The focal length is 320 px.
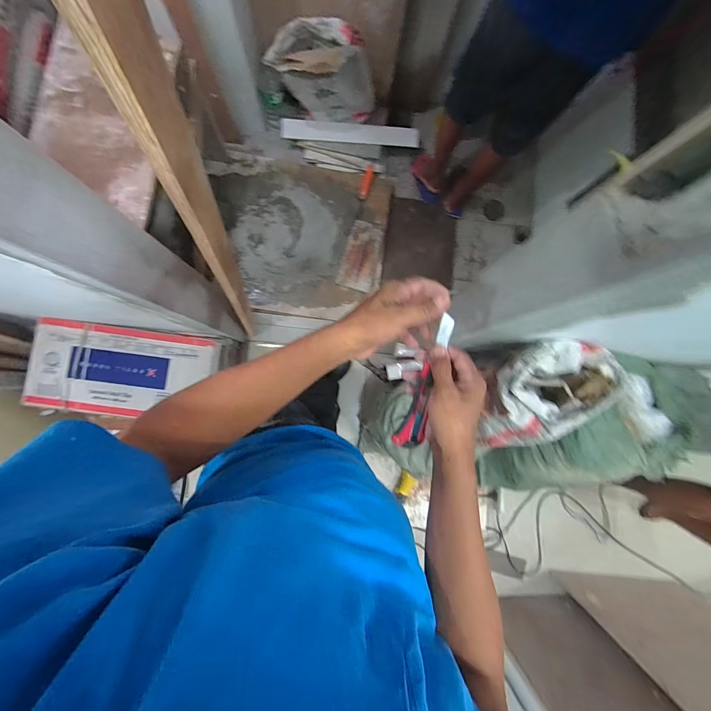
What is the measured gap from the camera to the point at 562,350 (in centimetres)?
69.7

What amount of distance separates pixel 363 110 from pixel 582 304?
1.360 metres

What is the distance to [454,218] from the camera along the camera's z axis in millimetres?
1570

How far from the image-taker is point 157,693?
0.409 ft

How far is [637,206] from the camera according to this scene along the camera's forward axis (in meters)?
0.362

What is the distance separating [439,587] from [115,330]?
1308 mm

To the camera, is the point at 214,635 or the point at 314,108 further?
the point at 314,108

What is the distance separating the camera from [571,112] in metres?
1.348

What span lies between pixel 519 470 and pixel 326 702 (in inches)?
39.01

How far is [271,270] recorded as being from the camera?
1.406 metres

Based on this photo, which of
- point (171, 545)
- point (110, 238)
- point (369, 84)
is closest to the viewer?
point (171, 545)

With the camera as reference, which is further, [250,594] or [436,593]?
[436,593]

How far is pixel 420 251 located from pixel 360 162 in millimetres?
498

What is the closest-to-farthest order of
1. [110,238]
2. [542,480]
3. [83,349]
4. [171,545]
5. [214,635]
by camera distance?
[214,635] → [171,545] → [110,238] → [542,480] → [83,349]

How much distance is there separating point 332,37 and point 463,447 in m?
1.353

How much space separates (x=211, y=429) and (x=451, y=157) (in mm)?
1507

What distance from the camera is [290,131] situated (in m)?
1.431

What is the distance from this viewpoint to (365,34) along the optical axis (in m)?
1.191

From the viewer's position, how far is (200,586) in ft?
0.569

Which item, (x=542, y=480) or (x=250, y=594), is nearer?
(x=250, y=594)

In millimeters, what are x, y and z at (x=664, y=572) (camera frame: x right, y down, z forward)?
(1230, 865, 1288)

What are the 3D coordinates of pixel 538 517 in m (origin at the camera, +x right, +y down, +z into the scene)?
(0.828, 0.733, 1.459)

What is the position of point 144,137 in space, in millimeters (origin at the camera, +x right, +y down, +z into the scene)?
(-187, -193, 286)
